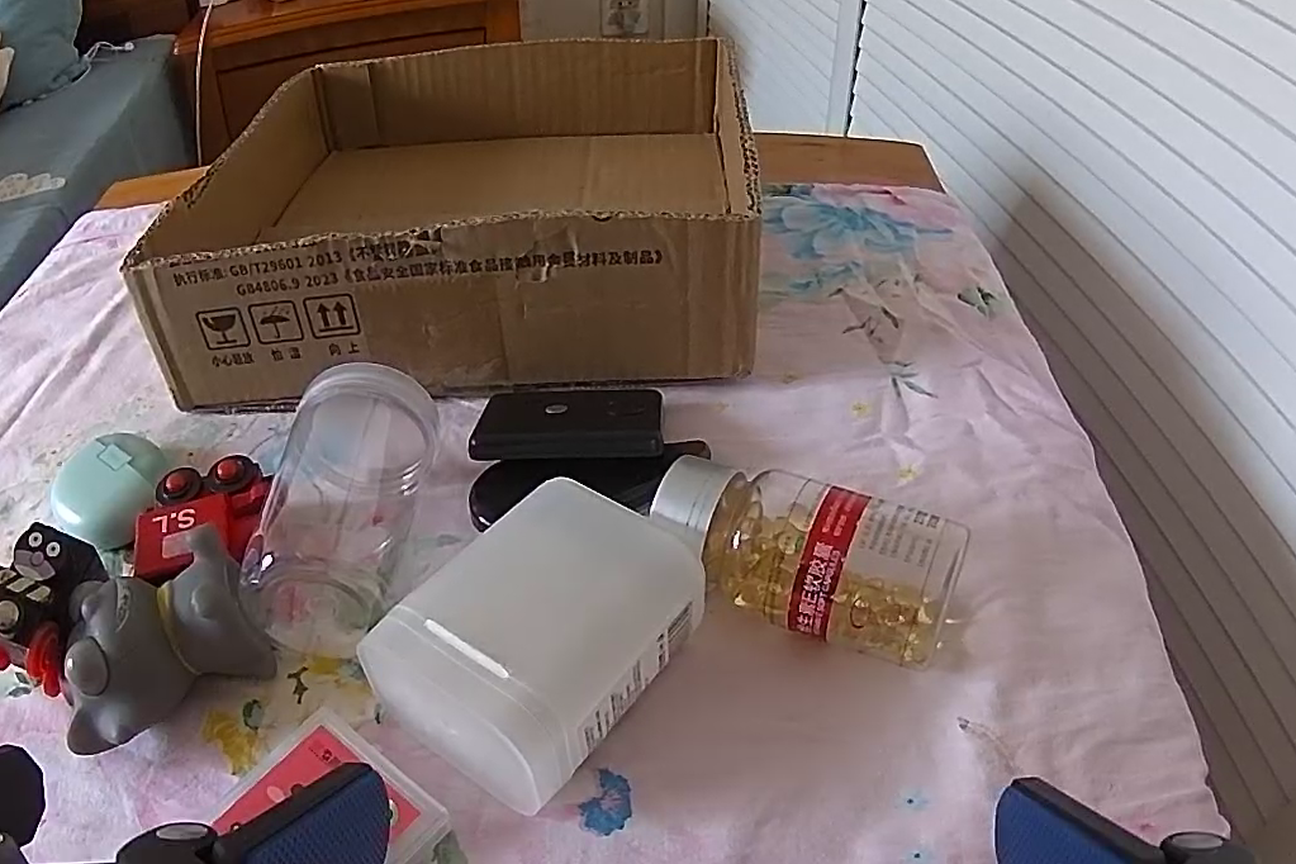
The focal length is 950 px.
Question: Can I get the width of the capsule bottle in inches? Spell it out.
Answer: two inches

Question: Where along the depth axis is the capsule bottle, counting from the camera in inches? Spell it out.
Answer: eleven inches

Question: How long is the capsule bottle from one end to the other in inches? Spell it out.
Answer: four inches

